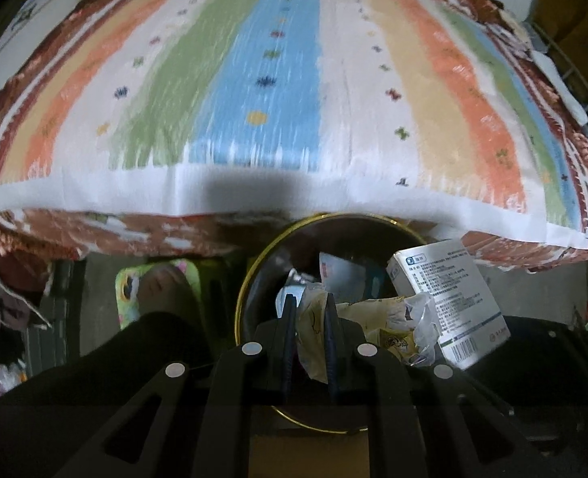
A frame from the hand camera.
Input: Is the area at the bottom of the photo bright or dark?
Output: Dark
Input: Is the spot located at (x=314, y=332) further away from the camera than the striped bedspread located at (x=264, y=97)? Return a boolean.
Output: False
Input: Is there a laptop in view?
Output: No, there isn't one.
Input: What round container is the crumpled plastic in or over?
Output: Bin
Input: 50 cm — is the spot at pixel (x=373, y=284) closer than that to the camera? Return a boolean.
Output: True
